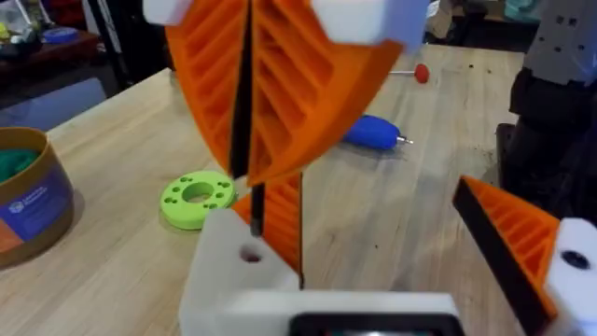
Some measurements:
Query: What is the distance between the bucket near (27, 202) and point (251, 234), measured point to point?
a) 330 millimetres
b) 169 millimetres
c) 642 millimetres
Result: a)
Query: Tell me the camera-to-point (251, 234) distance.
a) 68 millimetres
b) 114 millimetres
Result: b)
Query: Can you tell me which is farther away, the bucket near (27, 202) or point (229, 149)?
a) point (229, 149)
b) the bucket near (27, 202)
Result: b)
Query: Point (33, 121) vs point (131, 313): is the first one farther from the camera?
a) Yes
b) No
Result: a)
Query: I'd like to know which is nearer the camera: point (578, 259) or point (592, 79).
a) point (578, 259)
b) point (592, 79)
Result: a)
